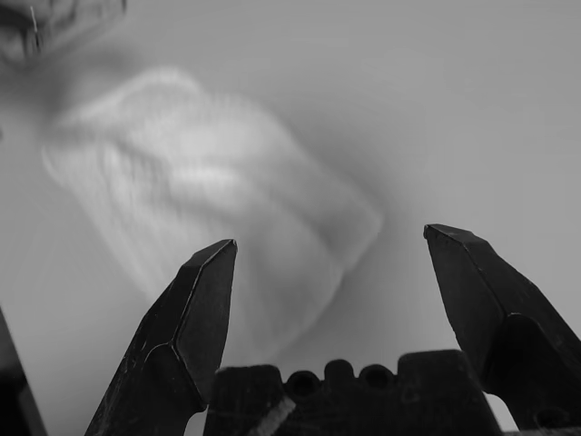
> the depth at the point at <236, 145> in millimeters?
The depth is 271 mm.
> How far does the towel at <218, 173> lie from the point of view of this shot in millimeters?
It's 263 mm away.
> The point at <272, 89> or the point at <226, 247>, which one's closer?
The point at <226, 247>, it seems.
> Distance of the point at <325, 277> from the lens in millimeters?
232 mm.
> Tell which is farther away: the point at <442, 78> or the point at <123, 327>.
The point at <442, 78>, it's more distant.
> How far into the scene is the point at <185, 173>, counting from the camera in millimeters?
The point at <185, 173> sits about 267 mm away.
